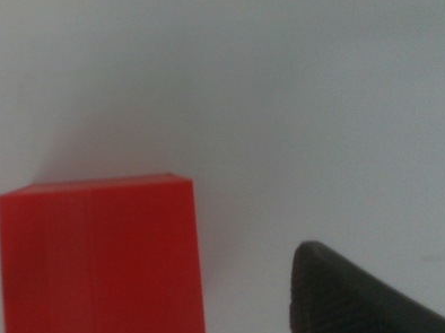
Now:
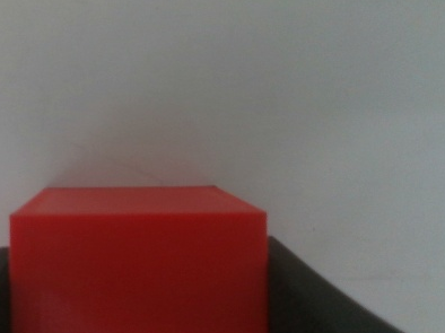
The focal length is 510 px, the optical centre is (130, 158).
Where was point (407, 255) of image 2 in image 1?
out of view
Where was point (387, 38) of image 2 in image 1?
out of view
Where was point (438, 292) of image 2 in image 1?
out of view
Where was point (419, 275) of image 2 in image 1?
out of view
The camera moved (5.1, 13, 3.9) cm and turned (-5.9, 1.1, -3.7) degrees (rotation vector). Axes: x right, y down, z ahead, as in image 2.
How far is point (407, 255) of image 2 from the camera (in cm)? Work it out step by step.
In image 1: out of view, so can't triangulate
Depth ~ 15.2 cm
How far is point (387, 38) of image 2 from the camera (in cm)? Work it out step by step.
In image 1: out of view, so can't triangulate
Depth ~ 14.7 cm
